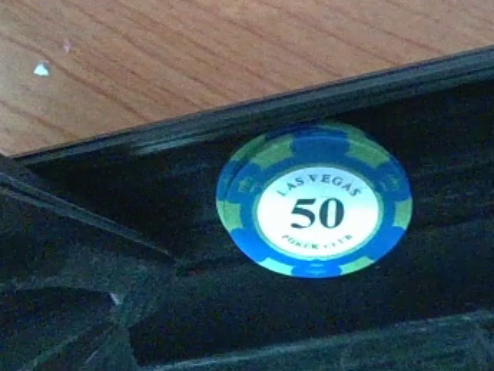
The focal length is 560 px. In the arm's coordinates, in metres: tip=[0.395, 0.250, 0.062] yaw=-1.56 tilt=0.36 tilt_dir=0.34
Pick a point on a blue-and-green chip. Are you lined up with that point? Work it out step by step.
Blue-and-green chip: at (315, 202)
Spot straight below the gripper: (317, 281)
Error right in the picture ≈ 0.000 m
Error up in the picture ≈ 0.020 m
Picture right, in the arm's axes = (cos(yaw), sin(yaw)) = (cos(-1.56), sin(-1.56)) = (0.011, -1.000)
Picture up, in the arm's axes = (-sin(yaw), cos(yaw)) = (1.000, 0.011)
Move = error right × picture right + error up × picture up = 0.000 × (0.011, -1.000) + 0.020 × (1.000, 0.011) = (0.020, 0.000) m
Goal = tip + move = (0.395, 0.250) + (0.020, 0.000) = (0.415, 0.250) m
Length of the move = √(0.020² + 0.000²) = 0.02000 m
Lined up (within 0.02 m)? 0.02000 ≥ 0.02, so no
